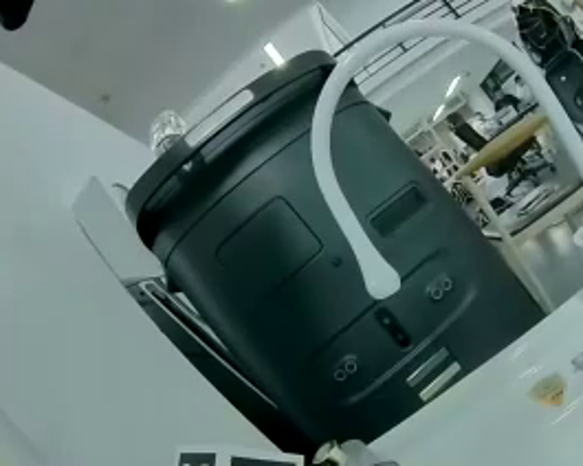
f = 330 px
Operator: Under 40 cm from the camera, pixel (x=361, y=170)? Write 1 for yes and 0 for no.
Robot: 0
